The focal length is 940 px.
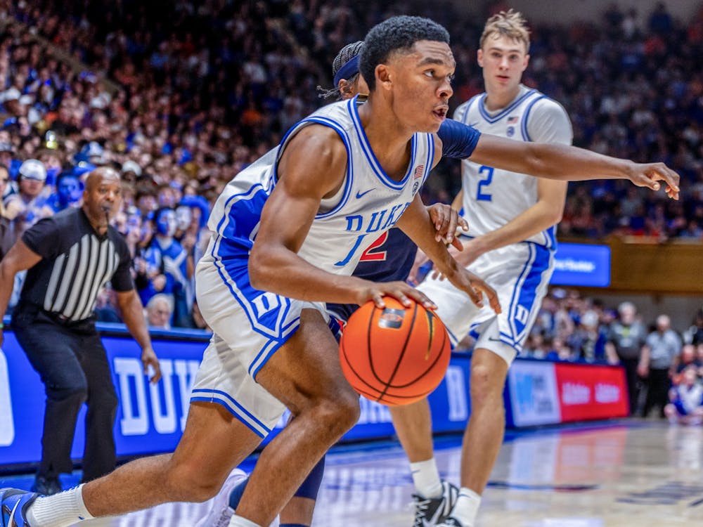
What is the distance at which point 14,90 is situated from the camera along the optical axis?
11422mm

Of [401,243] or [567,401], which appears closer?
[401,243]

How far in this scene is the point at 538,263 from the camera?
515 centimetres

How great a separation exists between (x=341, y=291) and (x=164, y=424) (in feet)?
16.2

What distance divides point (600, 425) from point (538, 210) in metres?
10.8

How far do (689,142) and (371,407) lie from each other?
52.8 feet

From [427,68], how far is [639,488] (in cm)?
473

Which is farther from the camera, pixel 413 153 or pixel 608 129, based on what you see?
pixel 608 129

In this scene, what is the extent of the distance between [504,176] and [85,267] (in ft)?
8.67

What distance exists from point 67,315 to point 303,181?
353cm

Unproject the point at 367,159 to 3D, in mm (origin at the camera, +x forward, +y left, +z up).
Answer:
(3055, -52, 340)

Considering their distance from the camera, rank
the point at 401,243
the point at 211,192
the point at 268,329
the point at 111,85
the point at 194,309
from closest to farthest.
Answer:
the point at 268,329 < the point at 401,243 < the point at 194,309 < the point at 211,192 < the point at 111,85

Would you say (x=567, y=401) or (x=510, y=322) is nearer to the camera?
(x=510, y=322)

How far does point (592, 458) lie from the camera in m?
9.08

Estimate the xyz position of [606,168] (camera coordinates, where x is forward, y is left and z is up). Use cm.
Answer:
(366, -99, 37)

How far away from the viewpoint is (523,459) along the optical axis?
8.77 metres

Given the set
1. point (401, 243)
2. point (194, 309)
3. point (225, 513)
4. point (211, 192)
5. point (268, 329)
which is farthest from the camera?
point (211, 192)

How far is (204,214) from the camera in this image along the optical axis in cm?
1006

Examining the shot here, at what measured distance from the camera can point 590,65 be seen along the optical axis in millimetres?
25016

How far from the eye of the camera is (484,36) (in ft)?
17.2

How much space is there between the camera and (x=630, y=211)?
74.0 ft

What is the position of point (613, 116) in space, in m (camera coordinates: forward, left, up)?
(23.86, -6.66, 3.73)

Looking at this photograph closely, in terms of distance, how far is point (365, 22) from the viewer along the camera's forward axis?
23875mm
